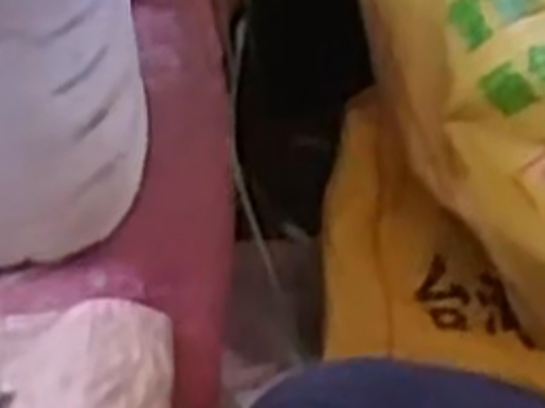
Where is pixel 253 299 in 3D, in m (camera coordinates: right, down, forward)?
(-0.014, 0.071, 1.063)

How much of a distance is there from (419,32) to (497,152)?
0.11 meters

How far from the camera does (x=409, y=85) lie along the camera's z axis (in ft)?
3.44

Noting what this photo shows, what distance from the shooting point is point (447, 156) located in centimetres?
102.6

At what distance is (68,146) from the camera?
59.9 cm

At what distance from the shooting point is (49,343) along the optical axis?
0.58 m

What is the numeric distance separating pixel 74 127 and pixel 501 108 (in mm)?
454

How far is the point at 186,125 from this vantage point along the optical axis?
71.9 centimetres

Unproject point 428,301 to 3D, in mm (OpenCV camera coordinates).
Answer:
(107, 68, 1006)

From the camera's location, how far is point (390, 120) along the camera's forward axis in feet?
3.47

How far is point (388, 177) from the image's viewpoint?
1056mm

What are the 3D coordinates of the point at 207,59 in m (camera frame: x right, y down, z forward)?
(-0.036, -0.079, 0.795)

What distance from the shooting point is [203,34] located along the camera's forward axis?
0.81 m

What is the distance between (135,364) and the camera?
579mm
